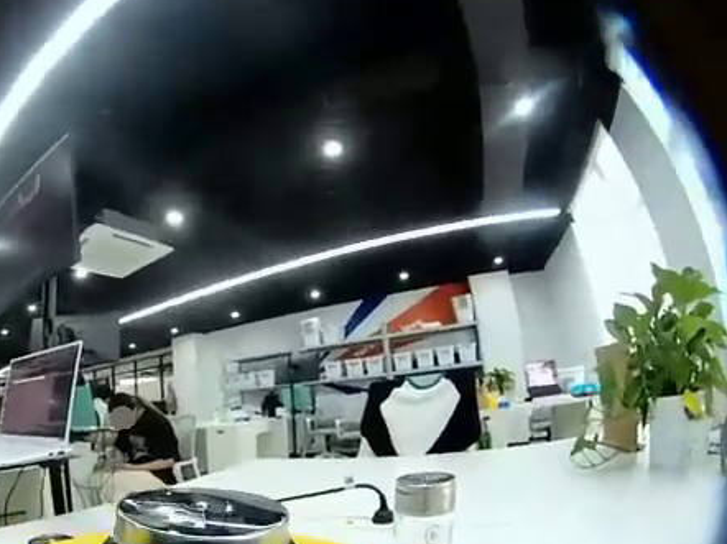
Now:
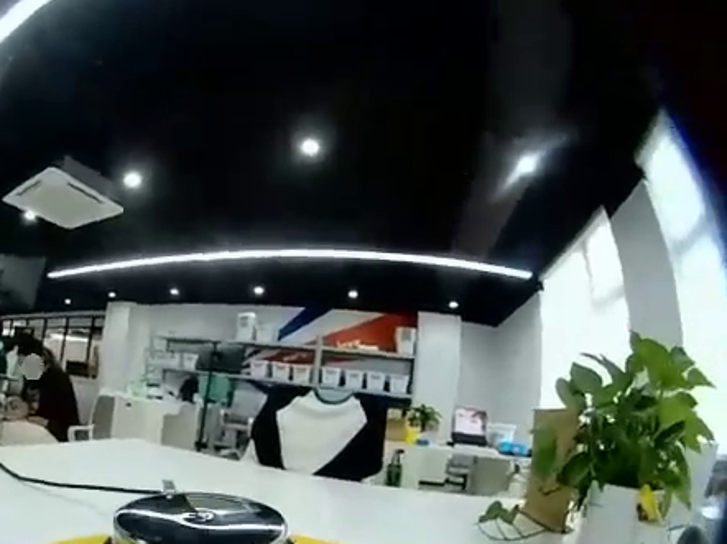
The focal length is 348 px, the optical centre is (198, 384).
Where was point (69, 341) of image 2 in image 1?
[141, 382]
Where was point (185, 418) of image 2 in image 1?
[276, 433]
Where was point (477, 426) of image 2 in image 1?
[549, 376]
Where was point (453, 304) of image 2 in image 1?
[498, 260]
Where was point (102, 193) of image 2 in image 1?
[148, 237]
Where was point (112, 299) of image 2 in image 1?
[176, 335]
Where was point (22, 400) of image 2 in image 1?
[116, 448]
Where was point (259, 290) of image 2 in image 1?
[315, 293]
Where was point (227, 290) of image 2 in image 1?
[285, 301]
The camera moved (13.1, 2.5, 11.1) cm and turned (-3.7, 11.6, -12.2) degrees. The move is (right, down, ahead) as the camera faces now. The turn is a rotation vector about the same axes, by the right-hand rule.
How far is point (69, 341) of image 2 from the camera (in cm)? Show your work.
Same point in image 1: (141, 382)
Lens distortion: small
Corrected for the turn = (141, 382) rotated by (3.7, -11.6, 12.2) degrees = (70, 338)
Parallax in y = 338 − 341 = -3 px, too small to triangulate
Depth by eye ≈ 548.7 cm
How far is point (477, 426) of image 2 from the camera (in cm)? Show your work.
Same point in image 1: (549, 376)
Lens distortion: too large to triangulate
Depth by eye ≈ 219.9 cm
